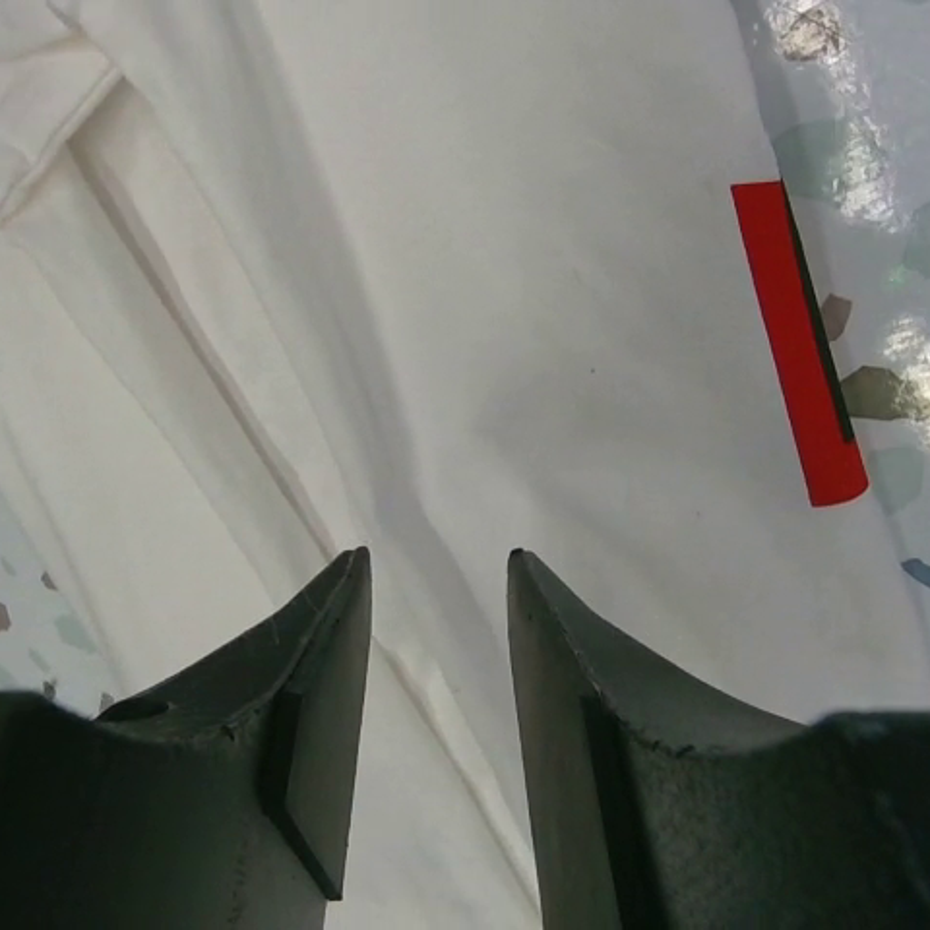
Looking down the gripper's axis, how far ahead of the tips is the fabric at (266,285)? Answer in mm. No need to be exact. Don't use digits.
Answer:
Eighty-three millimetres.
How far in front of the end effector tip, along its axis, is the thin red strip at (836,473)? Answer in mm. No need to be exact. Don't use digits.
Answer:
Twenty-seven millimetres.
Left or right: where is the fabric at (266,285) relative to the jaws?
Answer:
Left.
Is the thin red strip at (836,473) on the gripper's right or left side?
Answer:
Right.
